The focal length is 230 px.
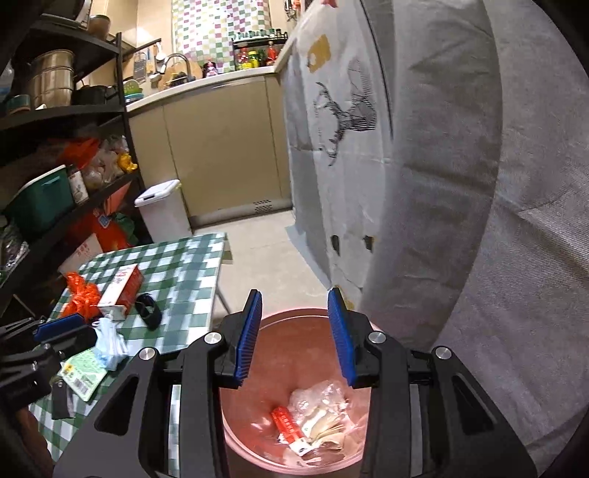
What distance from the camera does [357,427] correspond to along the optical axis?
0.34 meters

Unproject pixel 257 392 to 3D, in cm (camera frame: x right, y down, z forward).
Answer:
(-6.7, 27.7, 34.2)

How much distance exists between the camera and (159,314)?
29.7 centimetres

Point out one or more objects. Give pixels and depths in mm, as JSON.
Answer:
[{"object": "red toothpaste box", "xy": [289, 422], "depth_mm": 354}, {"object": "pink bin", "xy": [294, 349], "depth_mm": 365}]

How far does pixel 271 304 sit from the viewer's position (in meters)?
0.74

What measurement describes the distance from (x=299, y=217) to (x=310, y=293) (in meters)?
0.42

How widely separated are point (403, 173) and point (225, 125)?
1.07 meters

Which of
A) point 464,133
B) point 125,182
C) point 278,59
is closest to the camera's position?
point 464,133

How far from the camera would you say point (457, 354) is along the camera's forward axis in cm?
18.2

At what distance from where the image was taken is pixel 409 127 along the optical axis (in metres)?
0.17

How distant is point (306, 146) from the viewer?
0.59 metres

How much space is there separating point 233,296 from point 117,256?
439 millimetres

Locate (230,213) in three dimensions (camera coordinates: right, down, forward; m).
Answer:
(-0.373, -0.159, 1.275)

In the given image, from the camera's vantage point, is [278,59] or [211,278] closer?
[211,278]

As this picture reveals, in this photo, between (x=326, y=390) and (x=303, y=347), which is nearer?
(x=303, y=347)

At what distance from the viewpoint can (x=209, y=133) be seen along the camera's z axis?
3.302 ft

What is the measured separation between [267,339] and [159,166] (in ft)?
3.65

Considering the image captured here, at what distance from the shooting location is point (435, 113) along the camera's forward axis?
14.6cm
